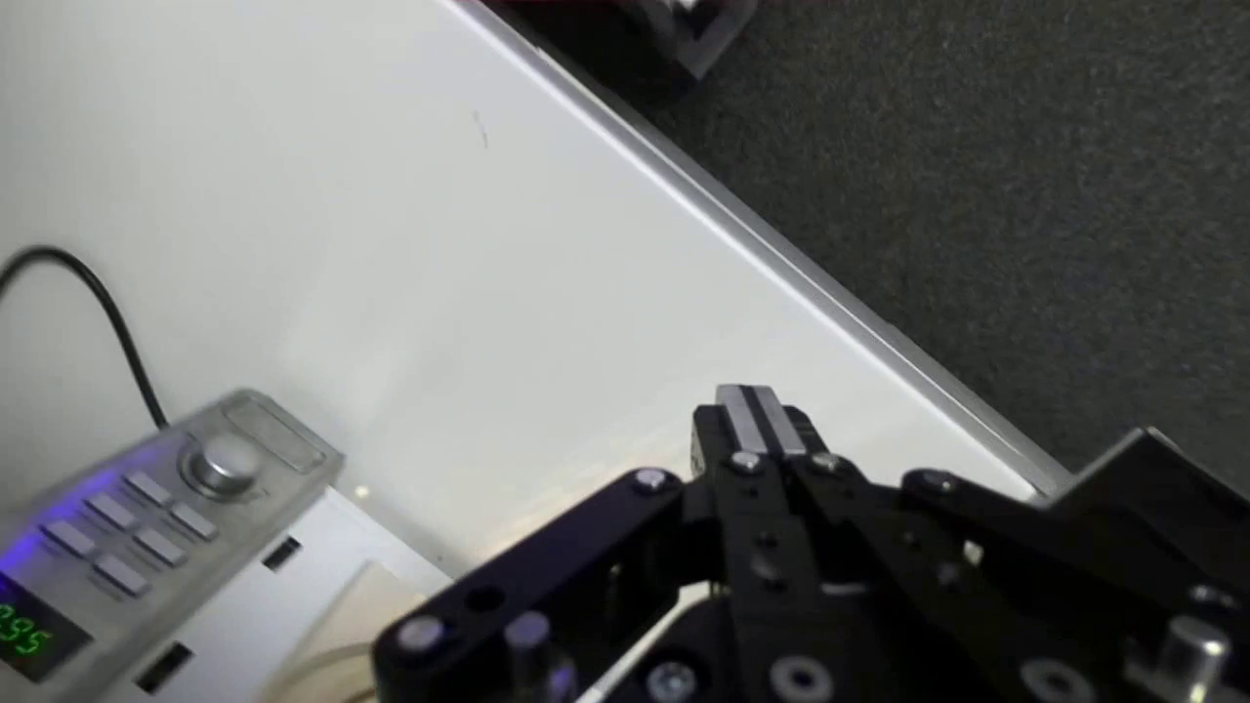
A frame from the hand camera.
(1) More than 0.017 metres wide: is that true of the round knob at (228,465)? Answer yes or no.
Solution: yes
